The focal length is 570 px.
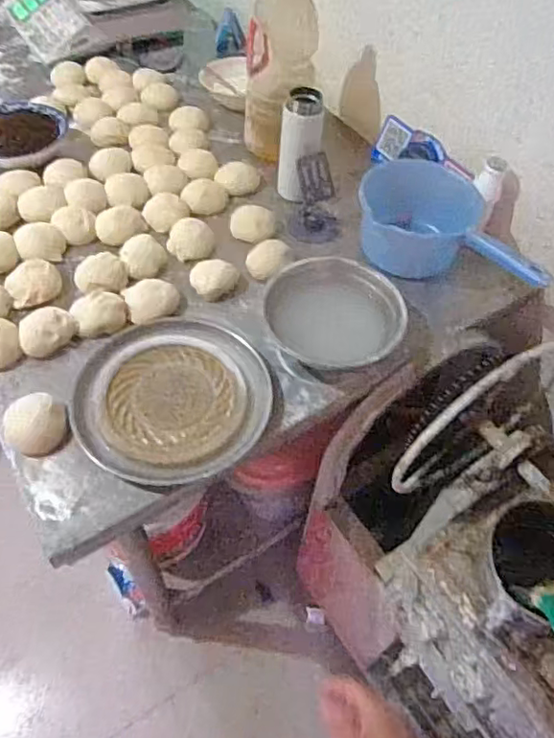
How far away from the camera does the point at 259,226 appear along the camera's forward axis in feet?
3.01

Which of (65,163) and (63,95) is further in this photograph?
(63,95)

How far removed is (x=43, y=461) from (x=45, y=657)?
81.0cm

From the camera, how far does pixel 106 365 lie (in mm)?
740

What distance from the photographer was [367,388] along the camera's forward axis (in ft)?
2.58

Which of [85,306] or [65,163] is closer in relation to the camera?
[85,306]

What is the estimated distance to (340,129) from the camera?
1.12 m

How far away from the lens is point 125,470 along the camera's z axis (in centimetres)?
66.1

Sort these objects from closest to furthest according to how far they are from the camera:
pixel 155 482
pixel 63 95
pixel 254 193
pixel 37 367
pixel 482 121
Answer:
pixel 155 482 < pixel 37 367 < pixel 482 121 < pixel 254 193 < pixel 63 95

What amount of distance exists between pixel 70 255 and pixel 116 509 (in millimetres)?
418

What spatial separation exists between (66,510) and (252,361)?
0.28m

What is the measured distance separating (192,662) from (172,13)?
1.44 meters

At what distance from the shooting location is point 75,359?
744 mm

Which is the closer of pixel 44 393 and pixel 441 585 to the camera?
pixel 44 393

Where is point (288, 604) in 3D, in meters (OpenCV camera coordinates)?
(0.026, 0.535, 1.356)

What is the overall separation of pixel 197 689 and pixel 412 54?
1.31m

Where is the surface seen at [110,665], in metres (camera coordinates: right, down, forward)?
(-0.351, 0.622, 1.263)

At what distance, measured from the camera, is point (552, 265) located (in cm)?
87.5

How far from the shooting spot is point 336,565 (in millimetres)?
1067

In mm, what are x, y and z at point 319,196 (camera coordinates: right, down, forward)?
(69, -281, 904)

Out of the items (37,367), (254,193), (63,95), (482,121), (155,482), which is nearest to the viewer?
(155,482)

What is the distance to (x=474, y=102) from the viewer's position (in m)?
0.88

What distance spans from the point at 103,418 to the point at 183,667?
0.81m
